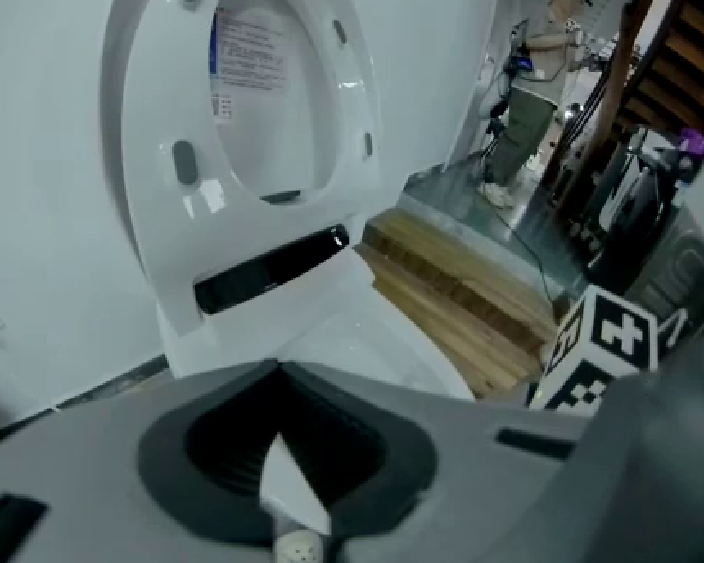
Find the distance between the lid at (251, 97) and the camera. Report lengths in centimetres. 25.0 cm
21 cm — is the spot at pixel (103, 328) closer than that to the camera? No
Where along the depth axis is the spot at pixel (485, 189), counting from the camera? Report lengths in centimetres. 205.6 cm
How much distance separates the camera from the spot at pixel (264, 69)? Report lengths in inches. 9.6 in
